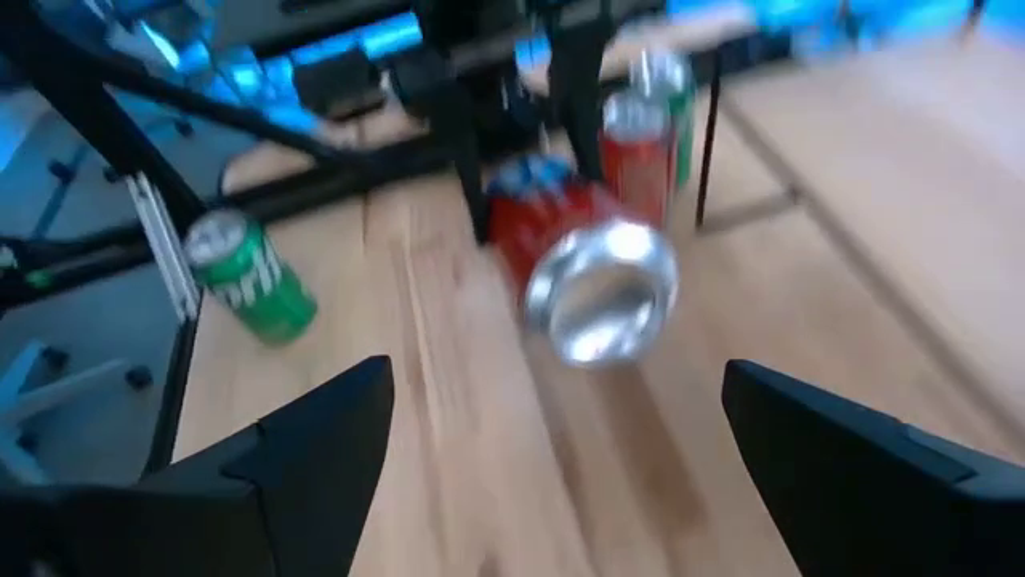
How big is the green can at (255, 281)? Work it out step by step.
Physical span: about 13.0 cm
Edge pixels: (197, 222), (304, 330)
Apparent span = sqrt((304 - 197)^2 + (330 - 222)^2) = 152 px
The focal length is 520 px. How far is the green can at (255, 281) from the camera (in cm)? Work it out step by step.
Depth = focal length * physical span / apparent span = 520 * 13.0 / 152 = 44.5 cm
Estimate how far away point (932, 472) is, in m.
0.062
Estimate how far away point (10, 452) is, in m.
1.319
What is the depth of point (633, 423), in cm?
39.1
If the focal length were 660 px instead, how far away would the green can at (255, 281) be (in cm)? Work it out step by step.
Depth = focal length * physical span / apparent span = 660 * 13.0 / 152 = 56.4 cm
